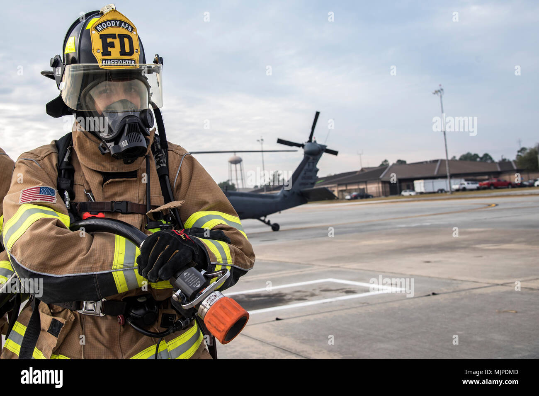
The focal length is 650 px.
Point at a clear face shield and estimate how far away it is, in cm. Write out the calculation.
Location: (116, 104)
Opposite edges: (69, 64), (148, 139)
Span in the image = √((148 − 69)² + (139 − 64)²) = 109 px
True span ≈ 29.0 cm
Depth = focal length × true span / span in the image = 650 × 29.0 / 109 = 172.9 cm
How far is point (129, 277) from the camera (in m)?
1.503
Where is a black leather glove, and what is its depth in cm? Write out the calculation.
Location: (173, 252)
Opposite edges: (138, 266), (224, 234)
Span in the image = √((224 − 138)² + (266 − 234)²) = 92 px
True span ≈ 20.2 cm
Depth = focal length × true span / span in the image = 650 × 20.2 / 92 = 142.7 cm
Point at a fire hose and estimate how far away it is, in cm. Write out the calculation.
Location: (184, 290)
Opposite edges: (87, 218), (239, 332)
Span in the image = √((239 − 87)² + (332 − 218)²) = 190 px
True span ≈ 41.2 cm
Depth = focal length × true span / span in the image = 650 × 41.2 / 190 = 140.9 cm
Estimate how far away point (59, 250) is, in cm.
146.9
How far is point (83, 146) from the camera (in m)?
1.706
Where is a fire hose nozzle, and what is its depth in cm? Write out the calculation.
Location: (222, 317)
Opposite edges: (206, 298), (237, 334)
Span in the image = √((237 − 206)² + (334 − 298)²) = 48 px
True span ≈ 10.1 cm
Depth = focal length × true span / span in the image = 650 × 10.1 / 48 = 136.8 cm
